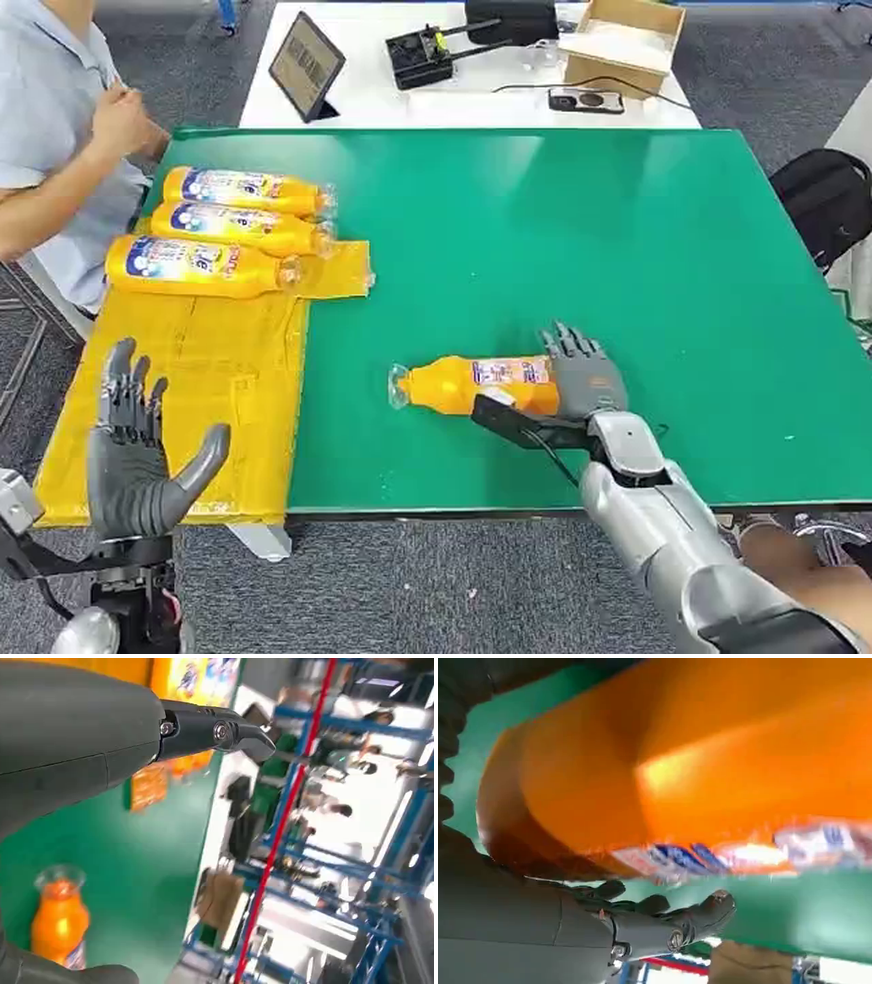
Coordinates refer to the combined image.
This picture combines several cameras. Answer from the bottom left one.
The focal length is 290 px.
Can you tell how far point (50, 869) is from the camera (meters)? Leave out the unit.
0.399
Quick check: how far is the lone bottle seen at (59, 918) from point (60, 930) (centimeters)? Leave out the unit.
1.5
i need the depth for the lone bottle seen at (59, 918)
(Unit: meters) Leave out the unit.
0.384
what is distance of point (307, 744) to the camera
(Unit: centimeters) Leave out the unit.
207.9
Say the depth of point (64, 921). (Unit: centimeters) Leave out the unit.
38.7
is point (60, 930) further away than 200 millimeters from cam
yes
